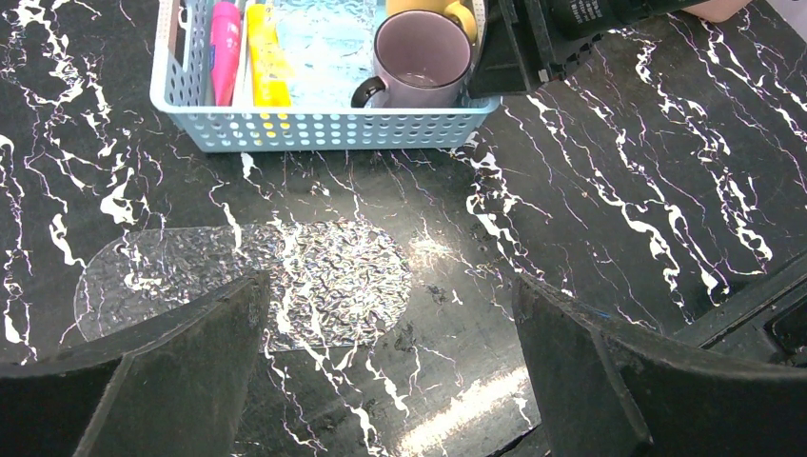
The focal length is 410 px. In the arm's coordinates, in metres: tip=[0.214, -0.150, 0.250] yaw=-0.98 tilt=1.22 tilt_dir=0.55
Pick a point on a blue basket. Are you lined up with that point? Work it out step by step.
Blue basket: at (324, 129)
Where the gripper would land if lowered vertically: (365, 338)
Offset right in the picture ≈ -0.045 m
Offset up in the picture ≈ 0.181 m
Picture right, in the arm's axes = (cos(yaw), sin(yaw)) = (cos(-0.98), sin(-0.98)) = (0.557, -0.830)
Picture up, in the arm's axes = (-sin(yaw), cos(yaw)) = (0.830, 0.557)
Move = offset right × picture right + offset up × picture up = -0.045 × (0.557, -0.830) + 0.181 × (0.830, 0.557) = (0.125, 0.138) m
Goal = tip + move = (0.214, -0.150) + (0.125, 0.138) = (0.339, -0.012) m
Length of the move = √(0.125² + 0.138²) = 0.186 m
Lined up (within 0.02 m)? 0.186 ≥ 0.02, so no
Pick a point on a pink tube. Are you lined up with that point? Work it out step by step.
Pink tube: at (225, 49)
Where the gripper would land if lowered vertically: (365, 338)
Offset right in the picture ≈ -0.153 m
Offset up in the picture ≈ 0.283 m
Picture right, in the arm's axes = (cos(yaw), sin(yaw)) = (cos(-0.98), sin(-0.98)) = (0.557, -0.830)
Picture up, in the arm's axes = (-sin(yaw), cos(yaw)) = (0.830, 0.557)
Move = offset right × picture right + offset up × picture up = -0.153 × (0.557, -0.830) + 0.283 × (0.830, 0.557) = (0.150, 0.285) m
Goal = tip + move = (0.214, -0.150) + (0.150, 0.285) = (0.364, 0.135) m
Length of the move = √(0.150² + 0.285²) = 0.322 m
Lined up (within 0.02 m)? 0.322 ≥ 0.02, so no
